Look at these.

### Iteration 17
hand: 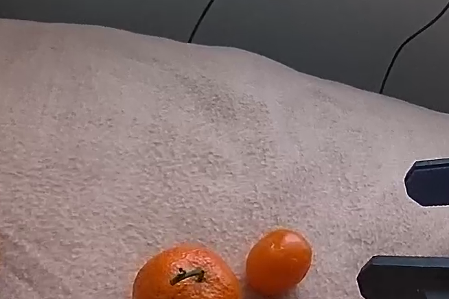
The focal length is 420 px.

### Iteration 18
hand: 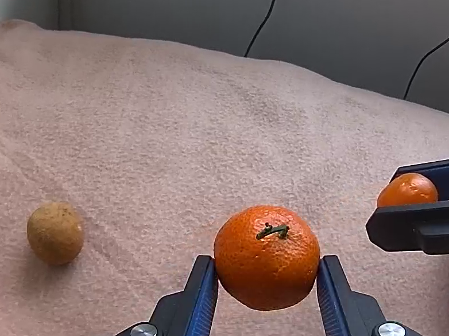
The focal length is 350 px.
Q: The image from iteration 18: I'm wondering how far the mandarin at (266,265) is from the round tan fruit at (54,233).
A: Roughly 3.6 in.
